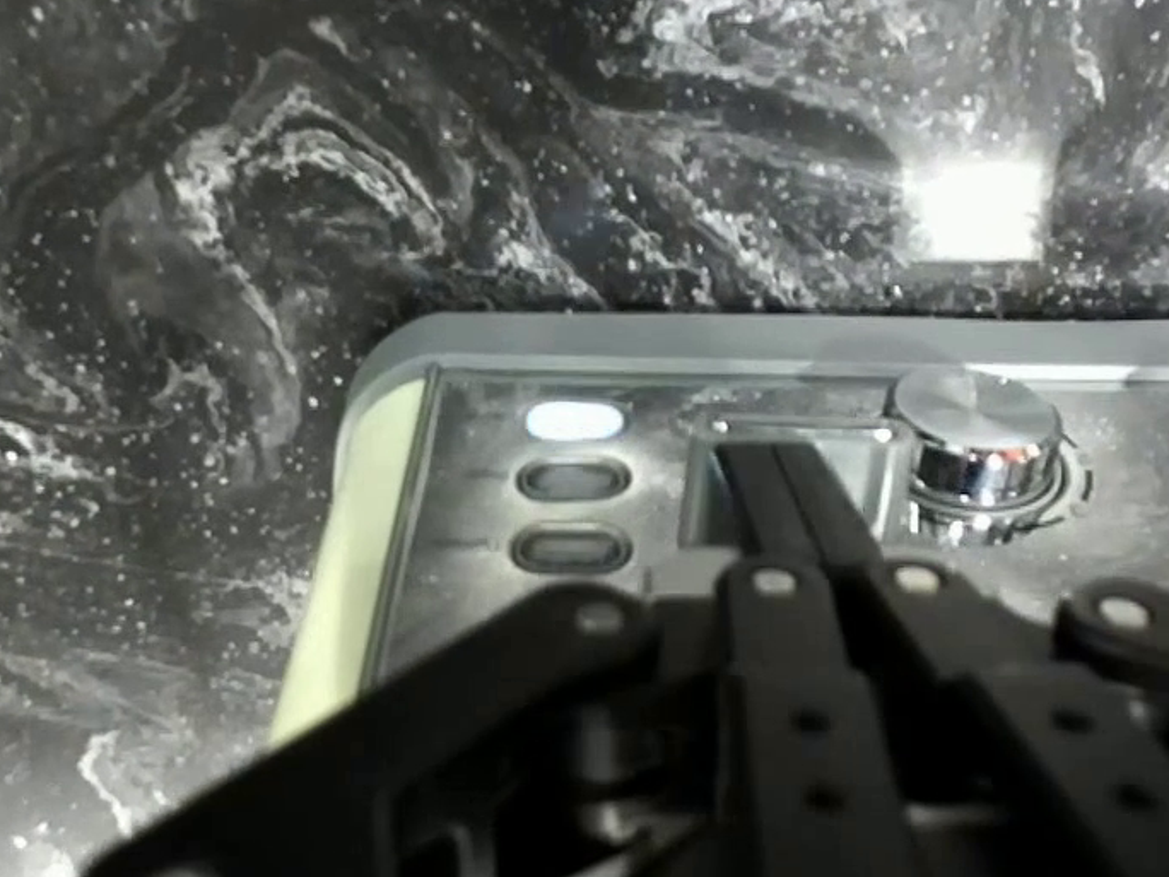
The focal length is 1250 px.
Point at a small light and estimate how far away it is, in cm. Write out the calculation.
Pixel: (563, 419)
Edge pixels: (525, 421), (624, 421)
Span in pixels = 624 - 525 = 99 px
Actual span ~ 1.7 cm
Distance from the camera = focal length * actual span / span in pixels = 1250 * 1.7 / 99 = 21.5 cm
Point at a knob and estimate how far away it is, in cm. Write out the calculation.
Pixel: (986, 424)
Edge pixels: (911, 426), (1056, 454)
Span in pixels = sqrt((1056 - 911)**2 + (454 - 426)**2) = 148 px
Actual span ~ 2.3 cm
Distance from the camera = focal length * actual span / span in pixels = 1250 * 2.3 / 148 = 19.4 cm
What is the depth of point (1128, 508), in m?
0.208
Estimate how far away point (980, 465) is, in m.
0.197
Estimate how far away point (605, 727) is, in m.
0.119
